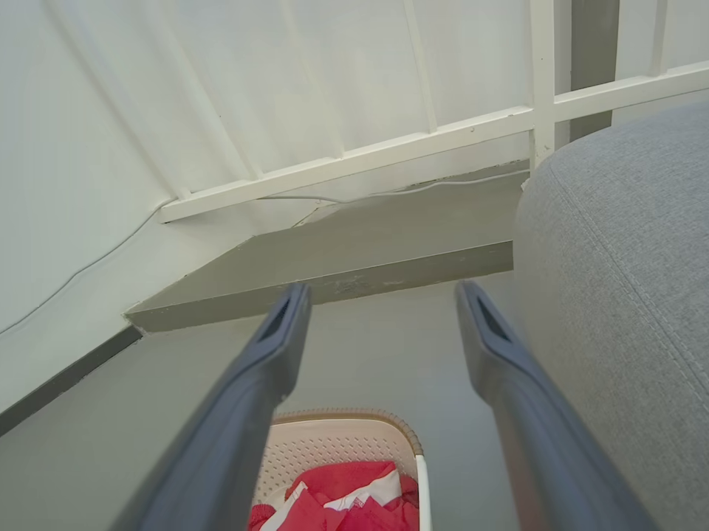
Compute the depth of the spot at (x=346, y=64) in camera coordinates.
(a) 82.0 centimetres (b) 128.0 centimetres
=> a
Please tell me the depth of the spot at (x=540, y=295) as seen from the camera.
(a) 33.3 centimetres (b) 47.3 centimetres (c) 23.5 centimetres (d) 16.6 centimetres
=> a
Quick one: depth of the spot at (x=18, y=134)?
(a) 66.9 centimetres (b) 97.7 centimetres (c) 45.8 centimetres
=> a
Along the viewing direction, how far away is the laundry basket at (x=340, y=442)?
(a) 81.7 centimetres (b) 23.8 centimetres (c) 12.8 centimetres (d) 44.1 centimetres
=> d
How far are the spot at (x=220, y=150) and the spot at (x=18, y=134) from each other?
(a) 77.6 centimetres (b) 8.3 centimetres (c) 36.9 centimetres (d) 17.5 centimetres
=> c
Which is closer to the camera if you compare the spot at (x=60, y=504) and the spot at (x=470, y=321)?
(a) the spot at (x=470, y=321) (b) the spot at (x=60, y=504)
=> a
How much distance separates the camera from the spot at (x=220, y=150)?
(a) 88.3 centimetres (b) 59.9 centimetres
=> a
